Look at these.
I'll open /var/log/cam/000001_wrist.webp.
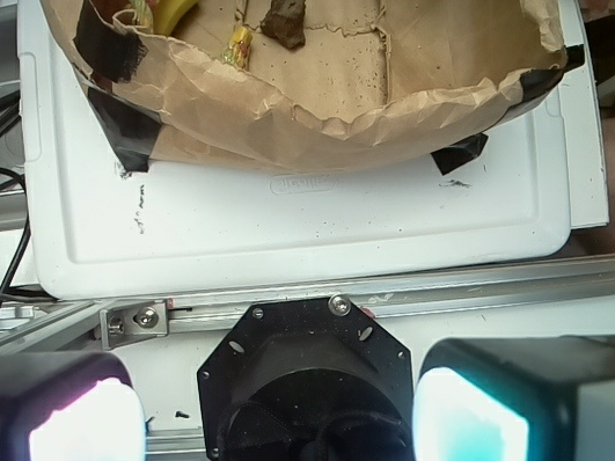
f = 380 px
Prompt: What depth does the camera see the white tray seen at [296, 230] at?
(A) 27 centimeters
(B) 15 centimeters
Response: (A) 27 centimeters

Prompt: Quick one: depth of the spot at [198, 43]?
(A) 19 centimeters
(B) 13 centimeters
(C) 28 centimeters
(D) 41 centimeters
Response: (C) 28 centimeters

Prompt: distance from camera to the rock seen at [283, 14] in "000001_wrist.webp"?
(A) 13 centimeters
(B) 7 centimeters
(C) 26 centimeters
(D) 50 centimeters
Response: (C) 26 centimeters

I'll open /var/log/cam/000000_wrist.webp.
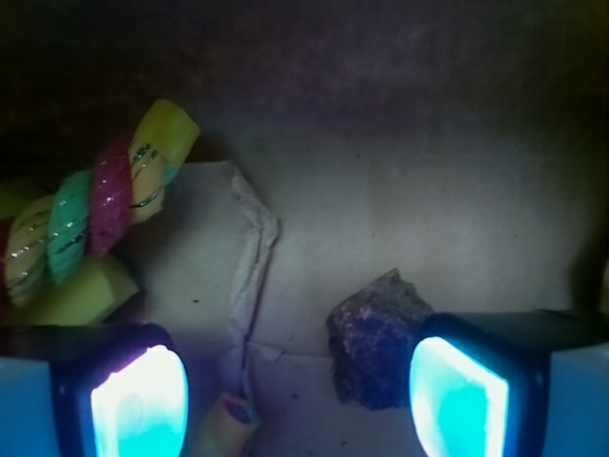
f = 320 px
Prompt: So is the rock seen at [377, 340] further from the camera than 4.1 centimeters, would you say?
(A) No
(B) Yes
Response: (B) Yes

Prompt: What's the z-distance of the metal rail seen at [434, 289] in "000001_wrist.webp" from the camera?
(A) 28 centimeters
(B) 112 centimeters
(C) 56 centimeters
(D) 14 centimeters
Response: (A) 28 centimeters

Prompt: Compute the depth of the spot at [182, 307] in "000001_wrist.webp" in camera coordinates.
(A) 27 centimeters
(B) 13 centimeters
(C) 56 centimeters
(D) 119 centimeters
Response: (A) 27 centimeters

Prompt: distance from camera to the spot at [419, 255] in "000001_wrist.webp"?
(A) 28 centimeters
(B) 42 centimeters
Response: (A) 28 centimeters

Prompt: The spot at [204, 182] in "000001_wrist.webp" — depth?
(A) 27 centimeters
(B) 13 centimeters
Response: (A) 27 centimeters

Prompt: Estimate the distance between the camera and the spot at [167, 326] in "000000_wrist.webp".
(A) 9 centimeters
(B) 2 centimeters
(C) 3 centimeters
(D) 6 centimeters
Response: (A) 9 centimeters

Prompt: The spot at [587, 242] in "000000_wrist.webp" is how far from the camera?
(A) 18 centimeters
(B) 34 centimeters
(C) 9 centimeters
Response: (C) 9 centimeters

